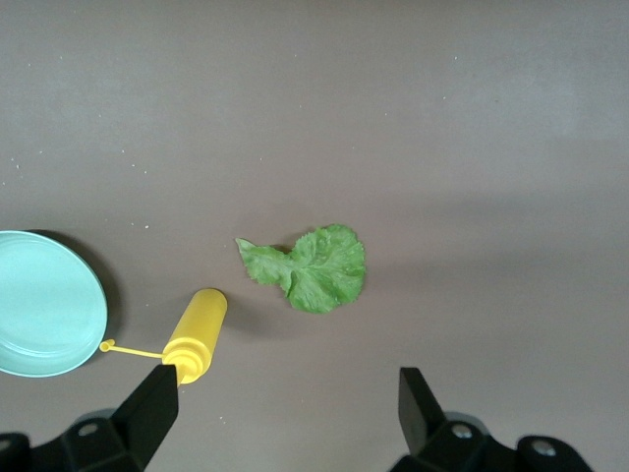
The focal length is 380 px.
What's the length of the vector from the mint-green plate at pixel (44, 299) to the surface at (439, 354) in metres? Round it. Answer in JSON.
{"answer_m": 0.54}
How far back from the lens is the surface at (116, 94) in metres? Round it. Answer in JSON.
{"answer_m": 0.44}
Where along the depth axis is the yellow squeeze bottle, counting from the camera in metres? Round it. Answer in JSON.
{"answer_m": 0.39}
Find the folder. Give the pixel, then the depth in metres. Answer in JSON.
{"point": null, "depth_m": null}
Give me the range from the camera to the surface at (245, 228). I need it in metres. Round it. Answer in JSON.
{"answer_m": 0.48}
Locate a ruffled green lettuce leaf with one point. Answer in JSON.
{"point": [312, 267]}
